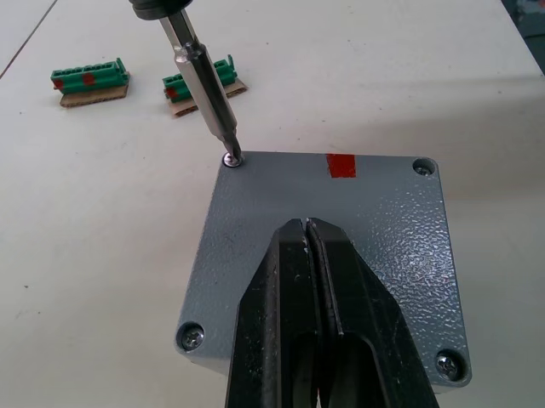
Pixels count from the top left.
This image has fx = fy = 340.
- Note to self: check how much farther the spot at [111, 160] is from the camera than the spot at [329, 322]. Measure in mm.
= 133
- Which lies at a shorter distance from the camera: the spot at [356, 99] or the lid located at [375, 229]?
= lid located at [375, 229]
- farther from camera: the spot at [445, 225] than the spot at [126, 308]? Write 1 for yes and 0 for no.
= 0
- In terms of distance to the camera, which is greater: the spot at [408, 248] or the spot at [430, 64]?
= spot at [430, 64]
